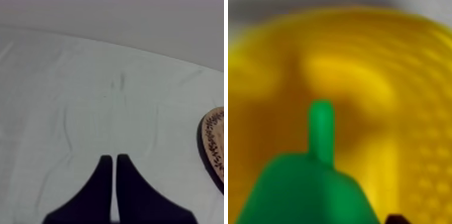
Prompt: Find out if the yellow basket near [440, 121] is farther than 680 mm from the camera
Return a boolean.
Response: False

Prompt: how much further is the surface at [356, 3] than the surface at [438, 163] from the cam
No need to be exact.
Response: 44 mm

Prompt: If I'm looking through this camera, how far away is the surface at [249, 154]? No need to be exact.
Response: 298 mm

Prompt: What depth does the camera see the surface at [242, 165] at? No need to be exact.
Response: 278 mm

